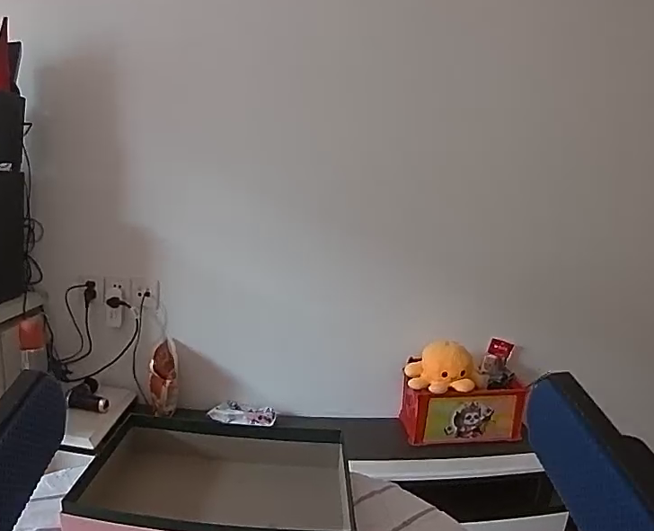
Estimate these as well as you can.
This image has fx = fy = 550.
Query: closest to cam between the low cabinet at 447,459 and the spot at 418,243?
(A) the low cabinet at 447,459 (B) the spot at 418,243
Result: (A)
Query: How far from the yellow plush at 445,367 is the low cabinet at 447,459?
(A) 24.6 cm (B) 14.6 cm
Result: (A)
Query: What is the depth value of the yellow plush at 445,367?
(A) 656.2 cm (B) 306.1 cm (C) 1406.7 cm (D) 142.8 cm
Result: (D)
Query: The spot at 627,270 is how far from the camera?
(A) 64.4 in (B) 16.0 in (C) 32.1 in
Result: (A)
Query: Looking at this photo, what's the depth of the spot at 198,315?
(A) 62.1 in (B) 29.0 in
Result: (A)
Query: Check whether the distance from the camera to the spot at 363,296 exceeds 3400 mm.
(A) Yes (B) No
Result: (B)
